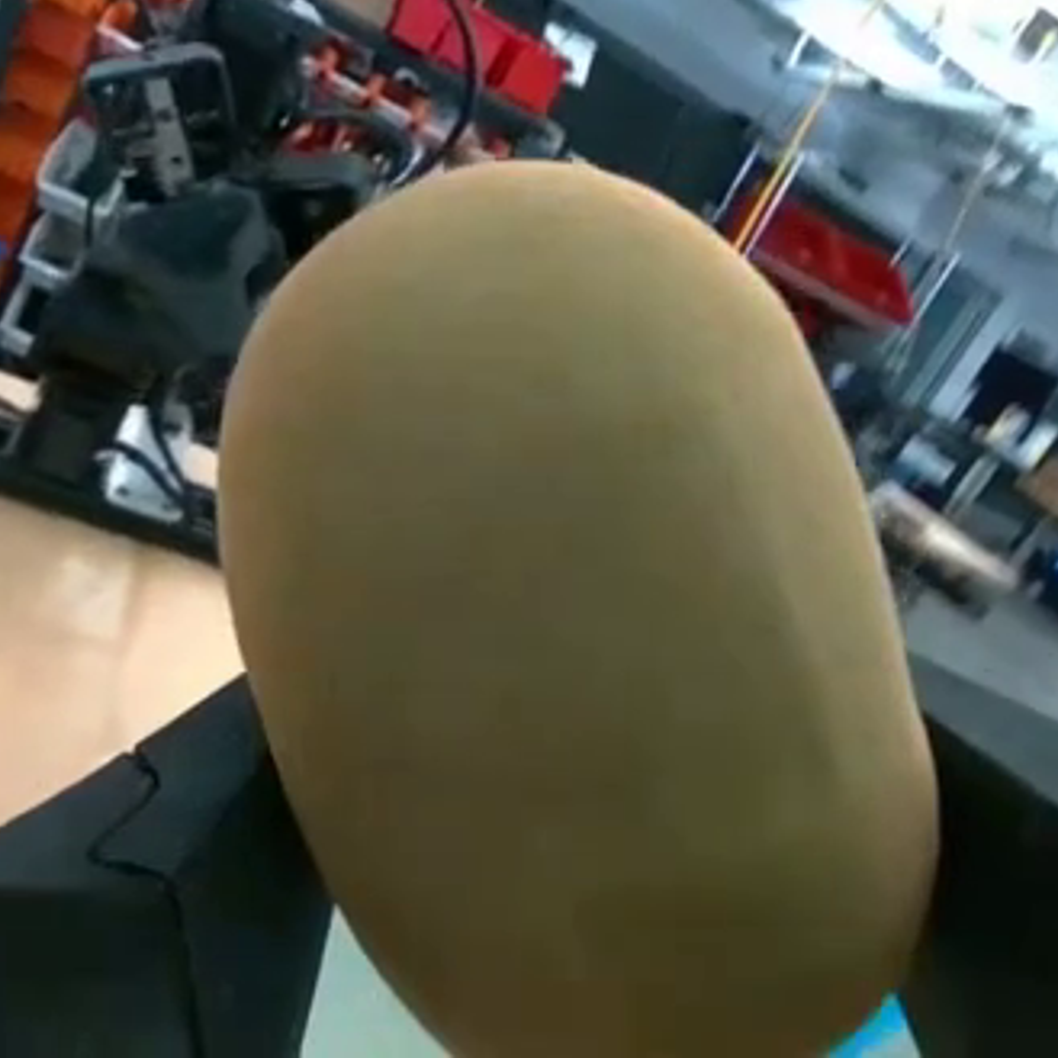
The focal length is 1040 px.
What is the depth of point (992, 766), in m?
0.073
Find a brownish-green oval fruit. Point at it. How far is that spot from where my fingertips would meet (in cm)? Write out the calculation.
Where the fingertips would meet: pixel (574, 662), depth ~ 10.9 cm
Brownish-green oval fruit: pixel (567, 580), depth ~ 6.5 cm
Ahead = object depth - fingertip depth = 6.5 - 10.9 = -4.4 cm
Right of the fingertips ~ -0.5 cm
Down from the fingertips ~ -1.3 cm
Total distance = sqrt(ahead**2 + right**2 + down**2) = sqrt((-4.4)**2 + (-0.5)**2 + (-1.3)**2) = 4.6 cm
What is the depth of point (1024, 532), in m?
5.264
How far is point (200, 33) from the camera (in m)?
0.496
